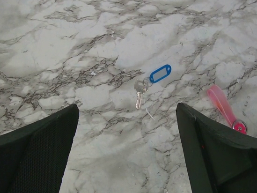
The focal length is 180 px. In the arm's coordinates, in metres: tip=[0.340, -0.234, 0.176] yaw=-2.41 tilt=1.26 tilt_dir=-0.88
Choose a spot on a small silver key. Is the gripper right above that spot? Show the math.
Small silver key: pixel (140, 94)
Where the gripper would land: (119, 133)
Offset right in the picture ≈ 0.034 m
Offset up in the picture ≈ 0.066 m
Picture right, in the arm's axes = (cos(yaw), sin(yaw)) = (cos(-2.41), sin(-2.41)) = (-0.744, -0.668)
Picture up, in the arm's axes = (-sin(yaw), cos(yaw)) = (0.668, -0.744)
Move = offset right × picture right + offset up × picture up = 0.034 × (-0.744, -0.668) + 0.066 × (0.668, -0.744) = (0.019, -0.072) m
Goal = tip + move = (0.340, -0.234) + (0.019, -0.072) = (0.359, -0.306) m
Distance to move = √(0.019² + (-0.072)²) = 0.074 m
Lined up (within 0.02 m)? 0.074 ≥ 0.02, so no
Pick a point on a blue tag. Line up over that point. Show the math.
Blue tag: pixel (160, 73)
Where the gripper would land: (119, 133)
Offset right in the picture ≈ 0.069 m
Offset up in the picture ≈ 0.106 m
Picture right, in the arm's axes = (cos(yaw), sin(yaw)) = (cos(-2.41), sin(-2.41)) = (-0.744, -0.668)
Picture up, in the arm's axes = (-sin(yaw), cos(yaw)) = (0.668, -0.744)
Move = offset right × picture right + offset up × picture up = 0.069 × (-0.744, -0.668) + 0.106 × (0.668, -0.744) = (0.019, -0.125) m
Goal = tip + move = (0.340, -0.234) + (0.019, -0.125) = (0.359, -0.359) m
Distance to move = √(0.019² + (-0.125)²) = 0.126 m
Lined up before moving (within 0.02 m)? 0.126 ≥ 0.02, so no
